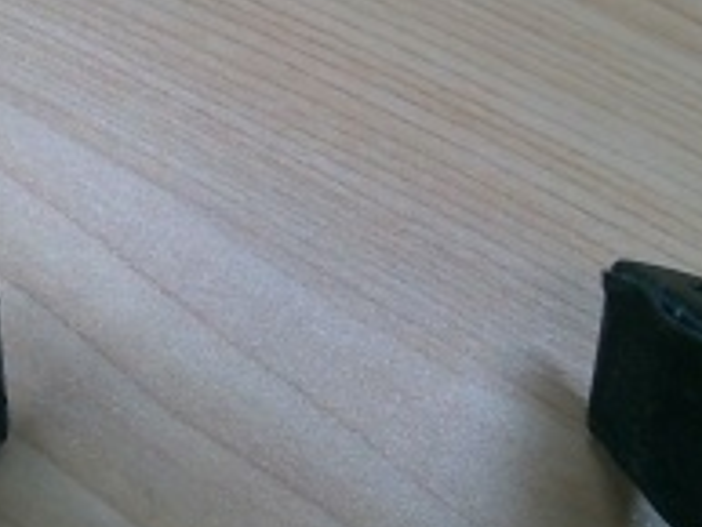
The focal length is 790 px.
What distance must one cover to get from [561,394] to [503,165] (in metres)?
0.04

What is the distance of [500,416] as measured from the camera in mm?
108

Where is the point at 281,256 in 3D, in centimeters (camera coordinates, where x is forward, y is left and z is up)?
(11.5, 1.0, 0.1)

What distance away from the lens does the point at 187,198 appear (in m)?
0.12

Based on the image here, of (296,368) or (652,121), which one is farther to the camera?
(652,121)

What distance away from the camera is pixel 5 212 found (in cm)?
11.2

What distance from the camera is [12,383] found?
0.10m

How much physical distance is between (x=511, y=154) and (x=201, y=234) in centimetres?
5.0

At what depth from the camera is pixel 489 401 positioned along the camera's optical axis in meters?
0.11

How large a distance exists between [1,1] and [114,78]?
0.091 ft

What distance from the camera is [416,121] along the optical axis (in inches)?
5.11

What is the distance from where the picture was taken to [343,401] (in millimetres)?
106

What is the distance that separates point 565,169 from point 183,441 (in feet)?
0.24

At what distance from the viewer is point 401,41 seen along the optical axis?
13.8cm

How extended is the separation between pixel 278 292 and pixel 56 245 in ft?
0.11

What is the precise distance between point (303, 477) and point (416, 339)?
2.5 centimetres

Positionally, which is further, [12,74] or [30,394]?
[12,74]

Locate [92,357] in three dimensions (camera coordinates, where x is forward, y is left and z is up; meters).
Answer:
(0.103, 0.035, -0.013)

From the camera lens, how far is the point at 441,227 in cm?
12.1

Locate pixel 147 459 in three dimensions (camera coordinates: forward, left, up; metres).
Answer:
(0.098, 0.026, -0.025)
